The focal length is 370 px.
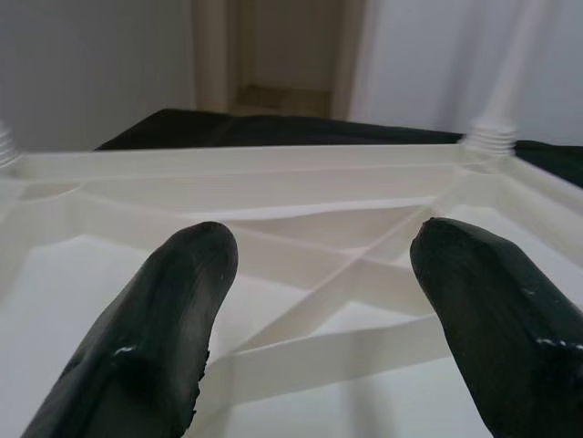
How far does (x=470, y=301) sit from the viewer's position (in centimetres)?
7.4

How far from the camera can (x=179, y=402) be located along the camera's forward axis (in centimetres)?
6.4

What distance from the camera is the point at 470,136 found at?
419 mm

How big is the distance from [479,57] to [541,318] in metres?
0.551

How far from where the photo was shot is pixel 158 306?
0.207ft

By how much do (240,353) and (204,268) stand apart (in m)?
0.079

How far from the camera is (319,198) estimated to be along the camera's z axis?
30.1cm

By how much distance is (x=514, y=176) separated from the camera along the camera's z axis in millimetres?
345

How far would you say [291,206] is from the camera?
0.293 meters

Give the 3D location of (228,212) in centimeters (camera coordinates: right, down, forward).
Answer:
(-5.0, -0.6, 27.4)

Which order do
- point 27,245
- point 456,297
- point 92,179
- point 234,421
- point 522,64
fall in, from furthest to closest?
point 522,64
point 92,179
point 27,245
point 234,421
point 456,297

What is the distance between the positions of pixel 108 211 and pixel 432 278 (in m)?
0.218

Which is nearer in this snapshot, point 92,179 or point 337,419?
point 337,419

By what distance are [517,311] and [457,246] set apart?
2.2 cm

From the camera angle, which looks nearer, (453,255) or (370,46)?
(453,255)

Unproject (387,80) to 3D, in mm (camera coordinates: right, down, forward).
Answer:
(138, -209, 550)

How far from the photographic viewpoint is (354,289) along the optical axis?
0.207 metres

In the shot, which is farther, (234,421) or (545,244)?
(545,244)

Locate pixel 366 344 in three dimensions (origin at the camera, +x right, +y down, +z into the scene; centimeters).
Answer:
(3.2, 5.6, 16.5)

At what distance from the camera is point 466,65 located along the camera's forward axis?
514 mm

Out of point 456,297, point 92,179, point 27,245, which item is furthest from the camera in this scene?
point 92,179

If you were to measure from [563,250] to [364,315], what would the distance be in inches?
8.15

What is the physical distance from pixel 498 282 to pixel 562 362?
1.6cm
